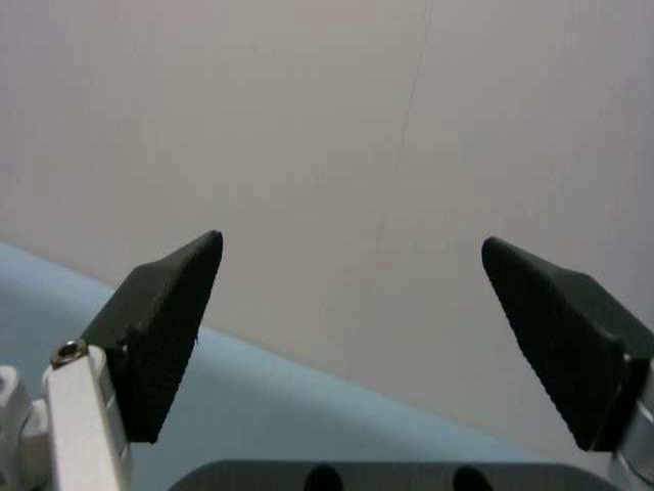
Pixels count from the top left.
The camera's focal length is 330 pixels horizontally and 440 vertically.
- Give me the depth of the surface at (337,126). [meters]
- Roughly 0.709 m from the viewpoint.
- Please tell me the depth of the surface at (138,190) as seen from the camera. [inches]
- Roughly 26.9 in.
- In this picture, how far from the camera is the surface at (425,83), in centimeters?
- The depth is 71.5 cm.
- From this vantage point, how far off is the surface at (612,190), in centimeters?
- I'd say 72.8 cm.
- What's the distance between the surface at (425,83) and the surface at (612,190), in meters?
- My estimate is 0.457 m.
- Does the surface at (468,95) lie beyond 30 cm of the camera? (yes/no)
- Yes
